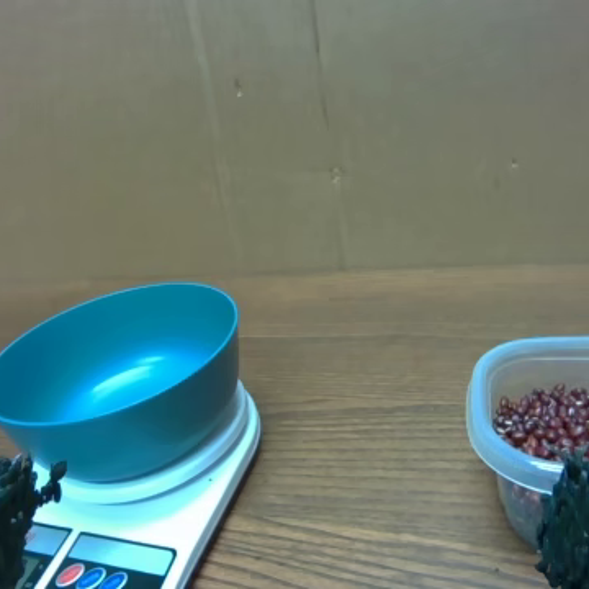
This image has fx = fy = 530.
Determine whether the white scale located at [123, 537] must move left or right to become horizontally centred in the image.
right
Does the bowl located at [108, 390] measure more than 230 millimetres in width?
no
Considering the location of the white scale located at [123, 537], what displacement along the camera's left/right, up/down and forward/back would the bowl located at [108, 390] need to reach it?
45 millimetres to the right, 66 millimetres down, 105 millimetres back
